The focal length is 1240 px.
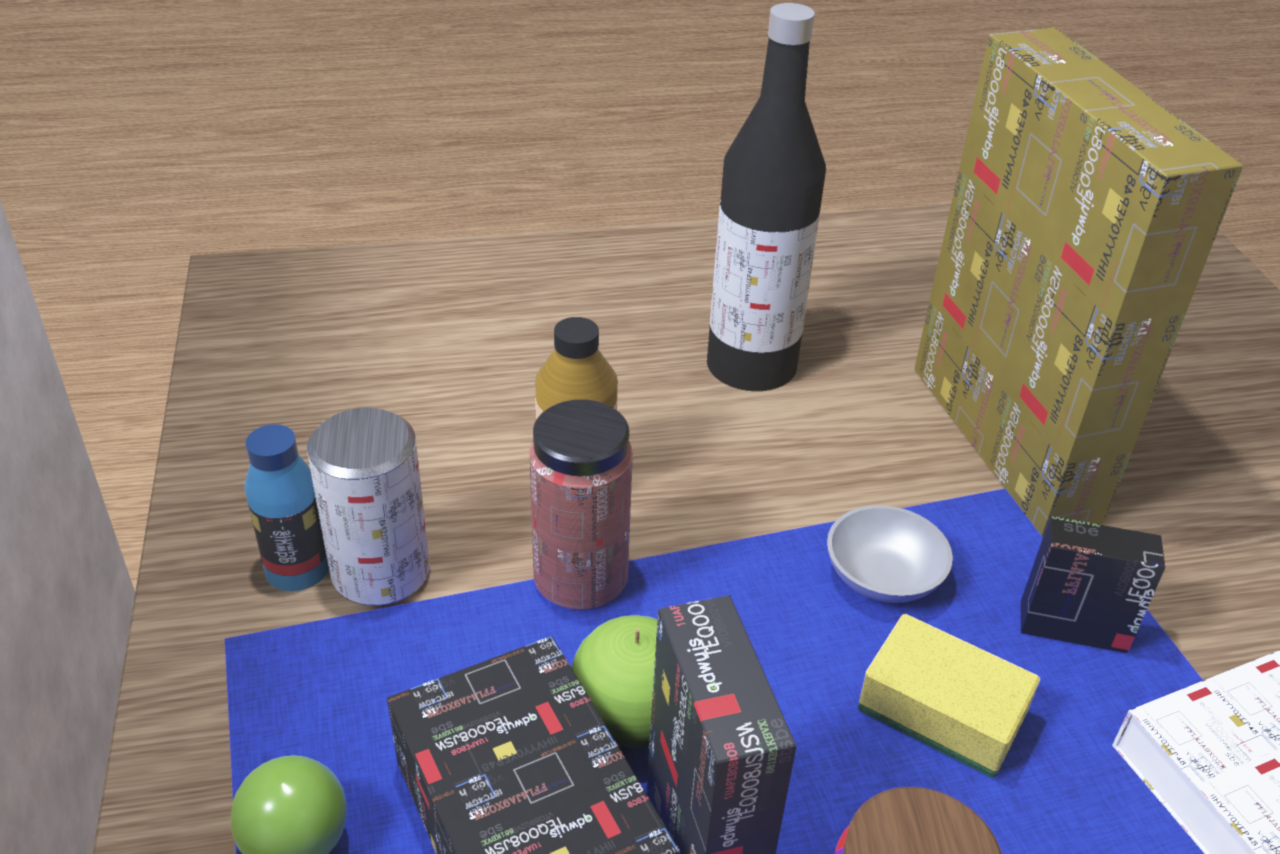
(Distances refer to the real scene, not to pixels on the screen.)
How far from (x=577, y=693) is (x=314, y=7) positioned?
3.139 metres

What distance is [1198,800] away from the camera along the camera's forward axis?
2.288 ft

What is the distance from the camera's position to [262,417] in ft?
3.157

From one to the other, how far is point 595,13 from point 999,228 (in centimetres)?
278.8

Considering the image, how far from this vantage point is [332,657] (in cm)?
78.6

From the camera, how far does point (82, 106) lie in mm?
2922

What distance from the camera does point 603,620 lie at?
0.816 m

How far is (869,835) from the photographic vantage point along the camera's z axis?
53.6cm

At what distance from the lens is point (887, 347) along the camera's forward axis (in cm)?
105.9

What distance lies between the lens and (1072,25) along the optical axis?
3.492 m

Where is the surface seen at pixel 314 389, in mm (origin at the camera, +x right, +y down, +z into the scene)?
(-261, -30, 991)

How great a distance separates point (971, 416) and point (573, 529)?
359mm

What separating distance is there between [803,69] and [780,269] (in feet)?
0.490

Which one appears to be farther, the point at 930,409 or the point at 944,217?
the point at 944,217

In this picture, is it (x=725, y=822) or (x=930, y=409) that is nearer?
(x=725, y=822)

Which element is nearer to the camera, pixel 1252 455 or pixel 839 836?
pixel 839 836

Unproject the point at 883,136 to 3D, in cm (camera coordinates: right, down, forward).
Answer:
(57.9, -69.1, 294.1)
